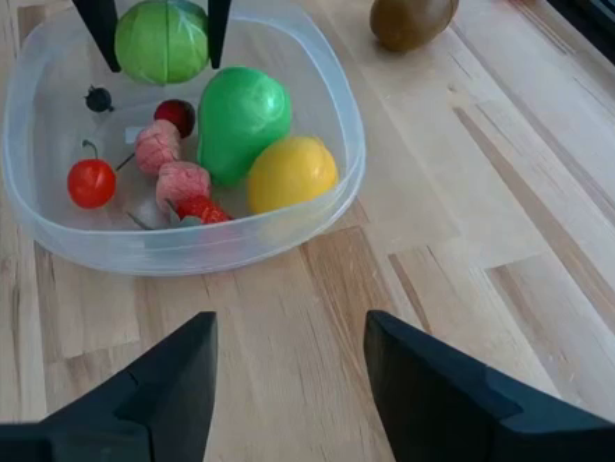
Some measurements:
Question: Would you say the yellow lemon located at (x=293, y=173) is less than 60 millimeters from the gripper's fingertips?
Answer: No.

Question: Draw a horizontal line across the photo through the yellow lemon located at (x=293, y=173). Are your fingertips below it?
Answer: Yes.

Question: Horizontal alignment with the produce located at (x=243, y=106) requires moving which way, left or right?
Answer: Confirmed: left.

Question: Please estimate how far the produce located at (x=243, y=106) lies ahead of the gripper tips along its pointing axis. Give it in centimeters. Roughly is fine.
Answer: About 14 centimeters along the axis.

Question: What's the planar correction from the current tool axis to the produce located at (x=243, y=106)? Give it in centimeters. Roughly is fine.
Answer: Move the gripper 2 centimeters to the left and 5 centimeters up.

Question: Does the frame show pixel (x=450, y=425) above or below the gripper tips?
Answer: In the frame, pixel (x=450, y=425) is below the gripper tips.

